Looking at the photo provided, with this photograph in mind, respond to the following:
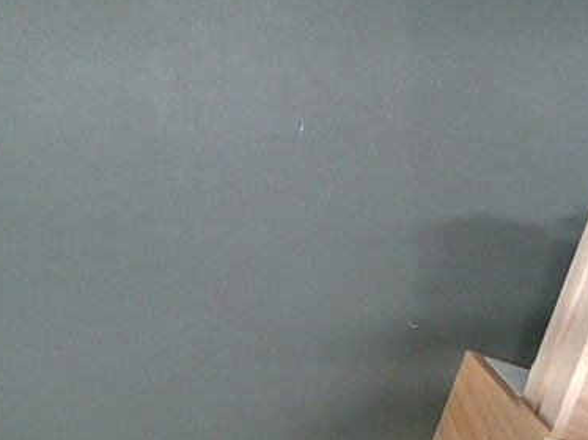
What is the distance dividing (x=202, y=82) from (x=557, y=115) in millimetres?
315

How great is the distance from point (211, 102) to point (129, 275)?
17.2 cm

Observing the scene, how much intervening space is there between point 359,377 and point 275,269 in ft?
0.424

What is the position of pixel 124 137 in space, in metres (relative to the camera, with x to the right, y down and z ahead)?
(-0.148, -0.072, 0.555)

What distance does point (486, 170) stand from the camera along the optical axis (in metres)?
0.543

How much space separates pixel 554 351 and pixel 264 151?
11.53 inches

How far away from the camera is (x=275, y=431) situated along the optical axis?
57.0 centimetres

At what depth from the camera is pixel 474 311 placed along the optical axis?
553 millimetres

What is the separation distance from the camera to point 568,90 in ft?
1.756

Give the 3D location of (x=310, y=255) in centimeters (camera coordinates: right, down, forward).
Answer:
(1.6, 3.3, 55.6)

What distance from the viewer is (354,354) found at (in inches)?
22.09

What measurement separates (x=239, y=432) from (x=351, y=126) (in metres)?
0.305

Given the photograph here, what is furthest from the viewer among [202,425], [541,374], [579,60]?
[202,425]

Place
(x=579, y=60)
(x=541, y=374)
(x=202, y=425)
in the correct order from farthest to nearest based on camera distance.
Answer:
(x=202, y=425)
(x=579, y=60)
(x=541, y=374)

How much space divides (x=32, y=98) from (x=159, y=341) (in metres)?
0.242

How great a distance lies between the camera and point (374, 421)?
565mm

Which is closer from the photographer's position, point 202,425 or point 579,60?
point 579,60

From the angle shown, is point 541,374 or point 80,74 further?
point 80,74

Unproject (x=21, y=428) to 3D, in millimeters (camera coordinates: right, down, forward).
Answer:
(-260, 199, 581)

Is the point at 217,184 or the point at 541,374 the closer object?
the point at 541,374

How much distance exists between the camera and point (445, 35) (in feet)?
1.761

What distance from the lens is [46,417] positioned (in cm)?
57.9

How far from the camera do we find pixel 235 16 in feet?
1.784
